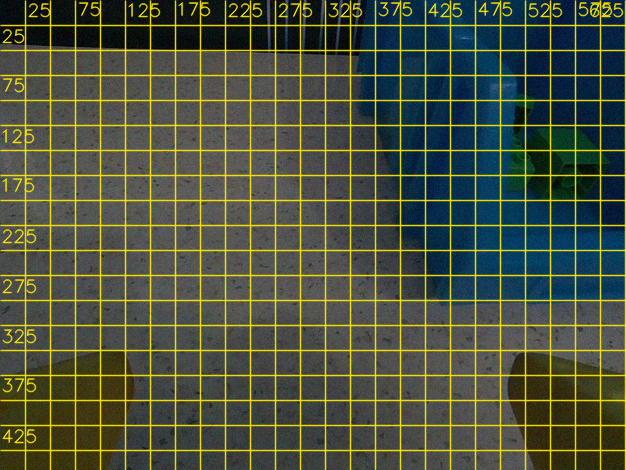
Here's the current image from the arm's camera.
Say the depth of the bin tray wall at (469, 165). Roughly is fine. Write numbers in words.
six inches
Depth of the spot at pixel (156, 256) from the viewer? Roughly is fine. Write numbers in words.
eight inches
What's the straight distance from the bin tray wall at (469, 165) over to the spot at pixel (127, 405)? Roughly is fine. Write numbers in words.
five inches
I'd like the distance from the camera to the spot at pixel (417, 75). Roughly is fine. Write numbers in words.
eight inches
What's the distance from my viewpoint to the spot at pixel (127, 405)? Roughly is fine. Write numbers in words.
four inches
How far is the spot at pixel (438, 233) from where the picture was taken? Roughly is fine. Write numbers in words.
eight inches
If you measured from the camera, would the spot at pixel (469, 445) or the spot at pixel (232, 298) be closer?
the spot at pixel (469, 445)
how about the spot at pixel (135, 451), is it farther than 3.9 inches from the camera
yes
